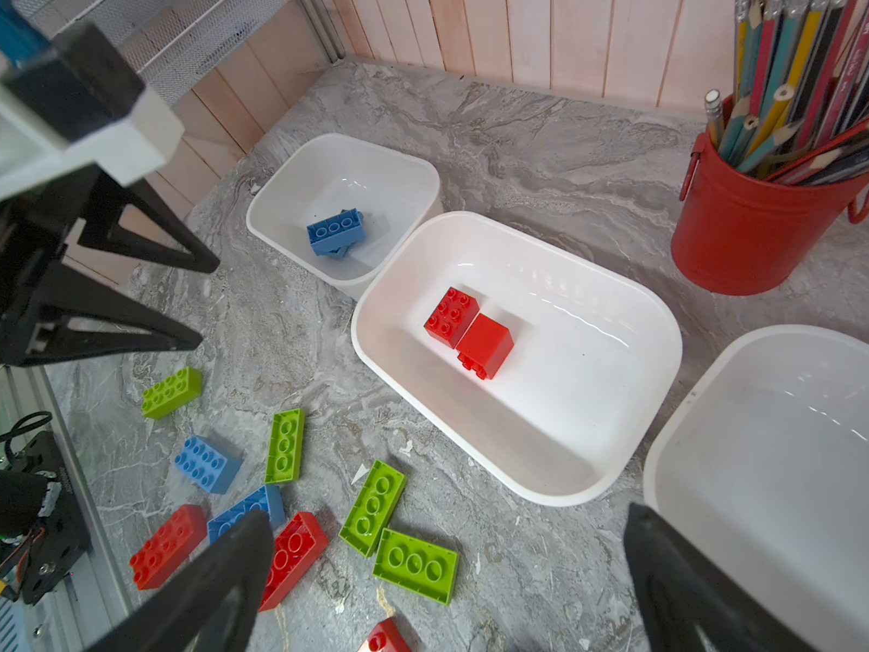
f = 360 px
Which direction, right or left, do you sweep the lime green lego at (288, 424) to get it farther from the gripper, as the camera sees it?
left
Someone sees this photo directly on a screen. Which half, left or right, should they look at to find the lime green lego at (288, 424)?
left
On which side of the green brick at (385, 483), right or left as the camera sees it, should a brace go so it doesn't tip when the gripper pushes it sideways?
left
